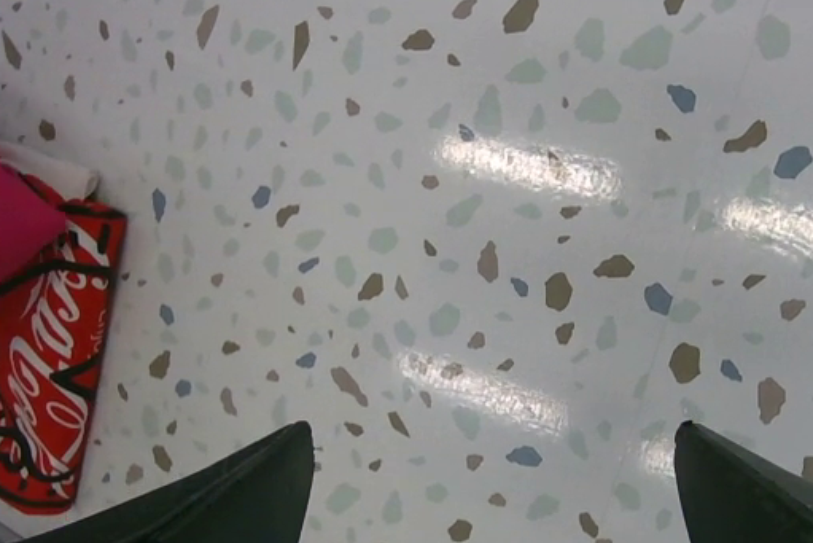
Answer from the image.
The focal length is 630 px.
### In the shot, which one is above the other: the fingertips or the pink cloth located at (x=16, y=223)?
the pink cloth located at (x=16, y=223)

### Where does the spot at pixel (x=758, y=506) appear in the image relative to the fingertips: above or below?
below

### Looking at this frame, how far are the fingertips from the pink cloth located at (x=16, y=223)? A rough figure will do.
approx. 39 cm

